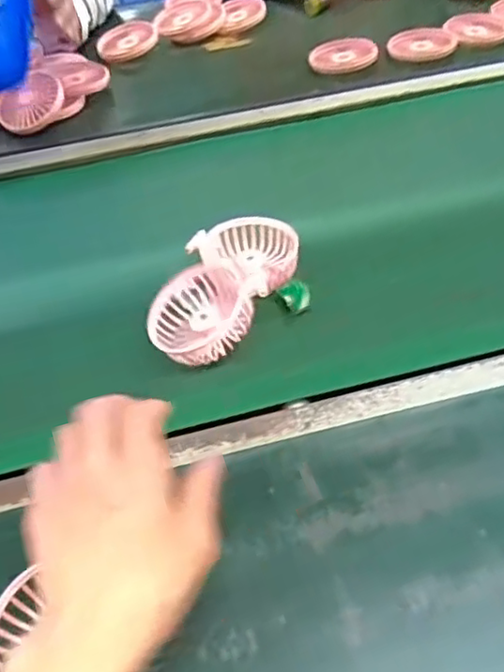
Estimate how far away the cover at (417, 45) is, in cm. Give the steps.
Edge pixels: (386, 49), (457, 40)
True span ≈ 9.4 cm
Span in pixels = √((457 - 386)² + (49 - 40)²) = 72 px
Focal length ≈ 640 px
Distance from the camera = focal length × true span / span in pixels = 640 × 9.4 / 72 = 83.6 cm
